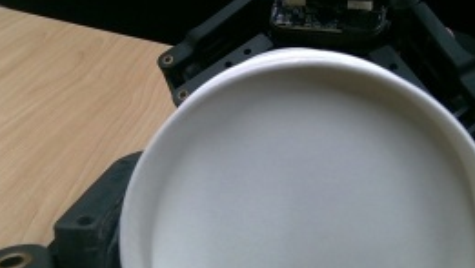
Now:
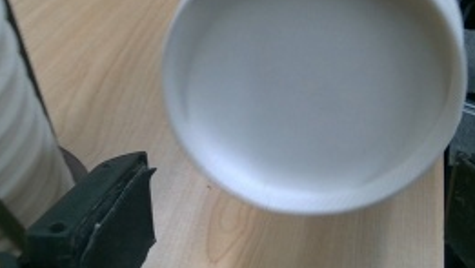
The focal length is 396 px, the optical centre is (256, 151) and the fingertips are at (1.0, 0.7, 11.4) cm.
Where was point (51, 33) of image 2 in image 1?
[3, 175]
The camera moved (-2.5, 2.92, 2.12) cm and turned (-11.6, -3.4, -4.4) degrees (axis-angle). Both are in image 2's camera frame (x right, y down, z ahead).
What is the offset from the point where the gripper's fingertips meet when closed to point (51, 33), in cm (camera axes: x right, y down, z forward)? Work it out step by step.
Match in image 1: (3, 175)
Lens distortion: small
Corrected for the turn = (3, 175) rotated by (11.6, 3.4, 4.4) degrees = (34, 77)
Disparity in y = 77 - 33 = 44 px
Pixels from centre = 77 - 151 = -74 px
Depth = (focal length * move down - pixels from centre * move ahead) / disparity = (396 * 2.92 - (-74) * 2.12) / 44 = (1156.32 - (-156.88)) / 44 = 1313.2 / 44 = 29.8 cm
Right of the camera ~ -15.6 cm
Down from the camera ~ -8.9 cm
Offset = (right, down, depth) - fingertips = (-15.6, -8.9, 29.8) - (1.0, 0.7, 11.4) = (-16.6, -9.6, 18.4) cm
Between the fingers? no
